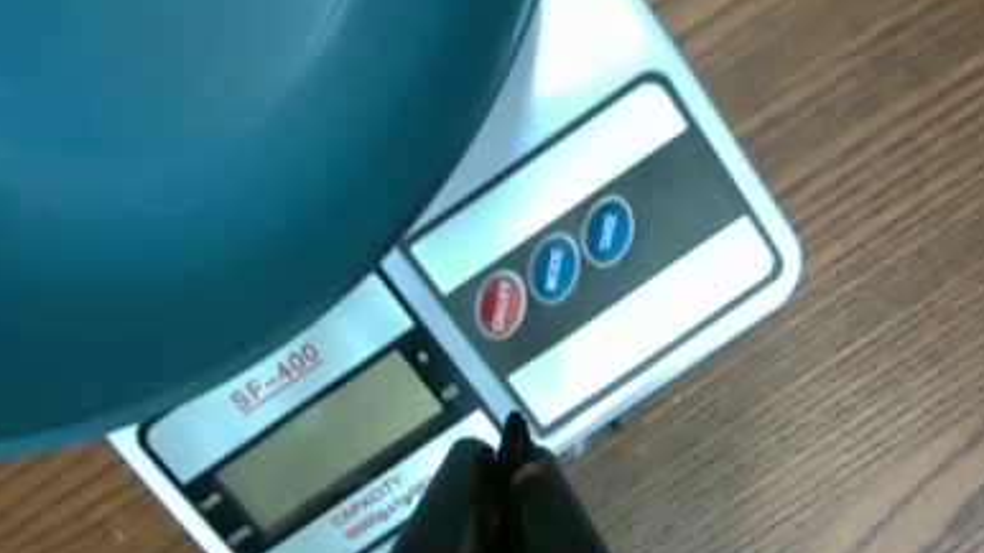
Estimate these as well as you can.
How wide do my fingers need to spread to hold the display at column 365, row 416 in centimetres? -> 1.8 centimetres
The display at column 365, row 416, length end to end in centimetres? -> 5.0 centimetres
